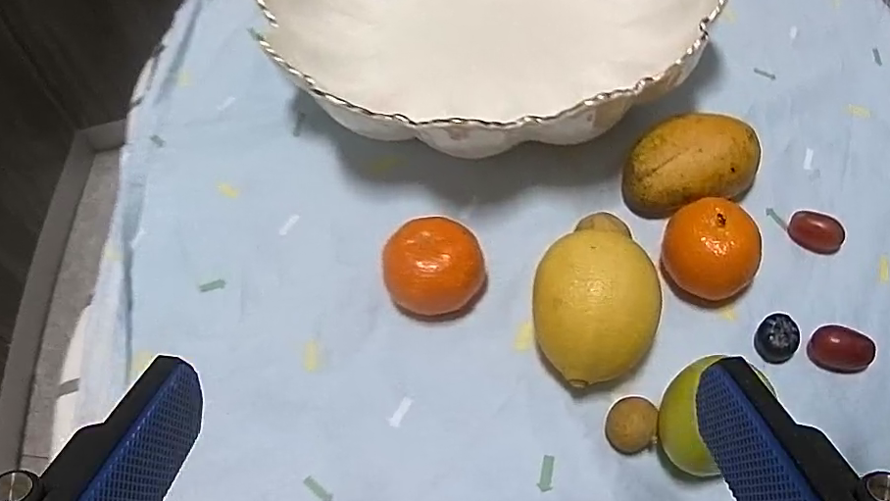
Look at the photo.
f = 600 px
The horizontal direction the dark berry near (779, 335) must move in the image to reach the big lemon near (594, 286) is left.
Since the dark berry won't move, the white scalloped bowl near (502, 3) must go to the right in the image to meet it.
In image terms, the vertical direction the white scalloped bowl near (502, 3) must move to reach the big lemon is down.
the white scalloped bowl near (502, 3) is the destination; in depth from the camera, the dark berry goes farther
